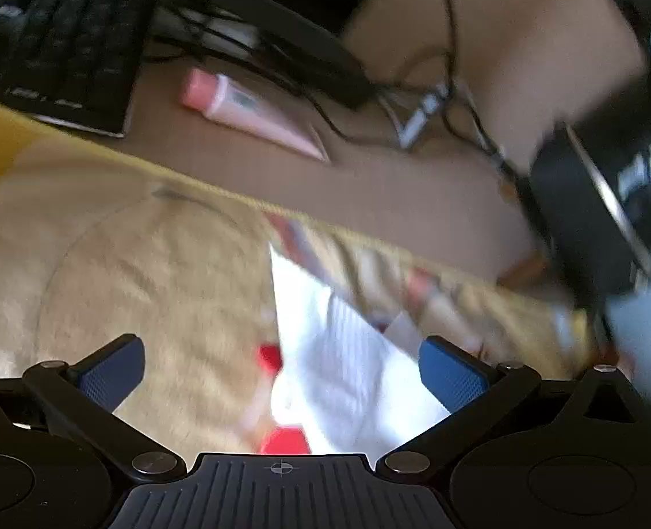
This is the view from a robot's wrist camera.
Let me check the distance from the brown desk at x=394, y=181 to the yellow towel at x=49, y=256. Reply in plain English.
Answer: Estimated: 29.3 centimetres.
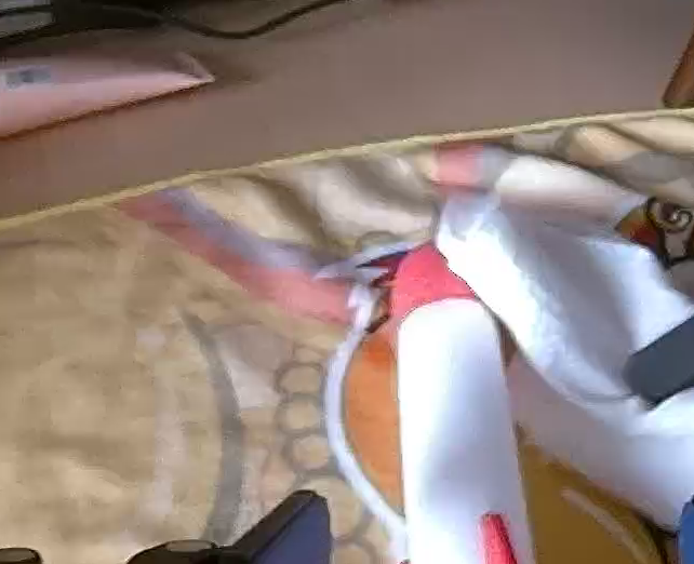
Let me check the distance from the spot at pixel x=489, y=192 to the spot at pixel x=648, y=492. Reply in plain English.
Answer: Estimated: 14.0 centimetres.
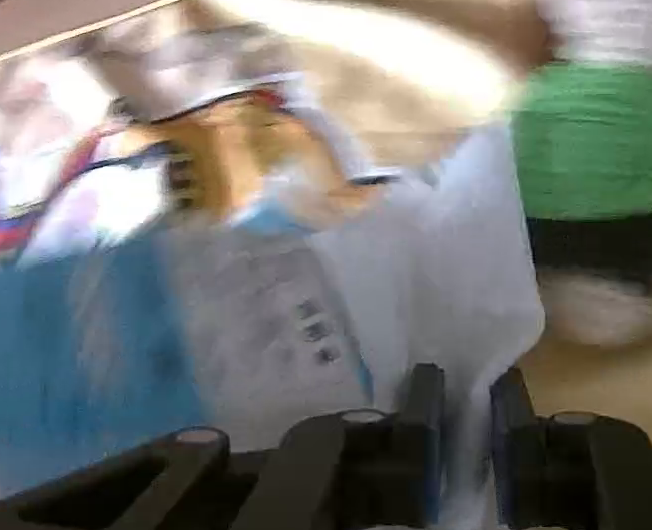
Let me check the distance from the spot at pixel x=15, y=474 to the spot at pixel x=353, y=158. Reply in plain English.
Answer: Estimated: 13.5 centimetres.
